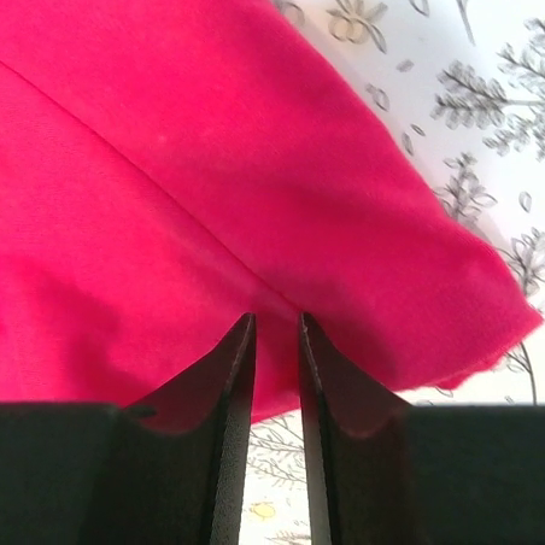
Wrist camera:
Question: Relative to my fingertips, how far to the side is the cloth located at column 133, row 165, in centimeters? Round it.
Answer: Looks like 4 centimeters left.

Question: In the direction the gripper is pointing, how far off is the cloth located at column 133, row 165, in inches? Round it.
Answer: Roughly 1 inch ahead of the tips.

